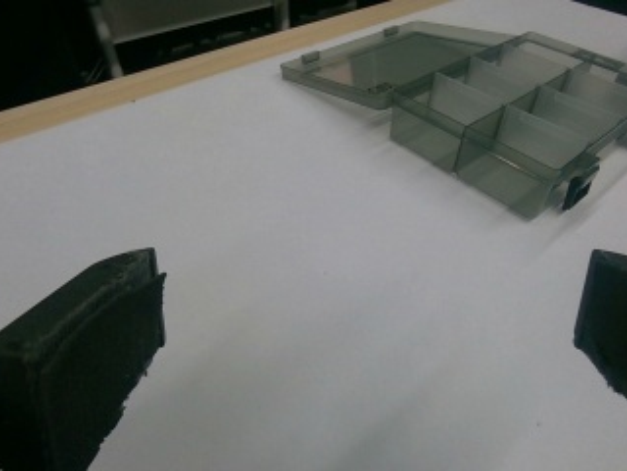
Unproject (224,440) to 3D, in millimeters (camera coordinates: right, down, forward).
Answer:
(-38, 87, 183)

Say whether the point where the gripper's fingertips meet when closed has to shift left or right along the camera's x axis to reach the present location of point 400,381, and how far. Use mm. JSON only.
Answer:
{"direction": "right", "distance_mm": 27}

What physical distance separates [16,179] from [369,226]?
24.8 cm

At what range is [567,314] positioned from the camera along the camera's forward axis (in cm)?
22.4

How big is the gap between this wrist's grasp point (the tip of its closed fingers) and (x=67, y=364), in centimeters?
7.2

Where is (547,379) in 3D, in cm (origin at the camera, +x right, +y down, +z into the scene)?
(11.3, 6.9, 19.9)

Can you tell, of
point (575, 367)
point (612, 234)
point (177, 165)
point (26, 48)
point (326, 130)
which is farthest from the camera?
point (26, 48)

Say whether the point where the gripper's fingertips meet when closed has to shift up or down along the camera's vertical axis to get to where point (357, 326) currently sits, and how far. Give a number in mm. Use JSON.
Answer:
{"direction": "down", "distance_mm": 40}

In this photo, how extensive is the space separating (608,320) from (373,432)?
0.425ft

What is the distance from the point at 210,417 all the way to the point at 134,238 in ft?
0.413

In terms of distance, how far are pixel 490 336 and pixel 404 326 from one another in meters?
0.045

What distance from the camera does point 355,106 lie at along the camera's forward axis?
374 mm

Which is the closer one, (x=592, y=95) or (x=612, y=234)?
(x=612, y=234)

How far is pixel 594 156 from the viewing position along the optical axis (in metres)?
0.262

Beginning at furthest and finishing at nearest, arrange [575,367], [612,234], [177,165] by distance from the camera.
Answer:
1. [177,165]
2. [612,234]
3. [575,367]

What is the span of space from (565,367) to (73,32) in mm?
1721

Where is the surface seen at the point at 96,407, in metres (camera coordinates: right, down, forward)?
(-0.033, 0.027, 0.067)

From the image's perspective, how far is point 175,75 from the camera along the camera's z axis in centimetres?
44.1

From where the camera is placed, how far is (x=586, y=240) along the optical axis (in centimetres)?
26.2

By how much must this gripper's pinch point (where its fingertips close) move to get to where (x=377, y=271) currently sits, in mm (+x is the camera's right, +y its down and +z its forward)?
(23, 13, 132)

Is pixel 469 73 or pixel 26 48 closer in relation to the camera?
pixel 469 73

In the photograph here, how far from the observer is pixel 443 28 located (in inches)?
18.49

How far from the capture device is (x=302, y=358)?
20.9 centimetres

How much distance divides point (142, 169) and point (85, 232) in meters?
0.065

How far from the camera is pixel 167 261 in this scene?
0.824ft

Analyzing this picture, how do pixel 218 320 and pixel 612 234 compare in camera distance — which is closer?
pixel 218 320

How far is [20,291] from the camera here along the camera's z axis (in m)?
0.237
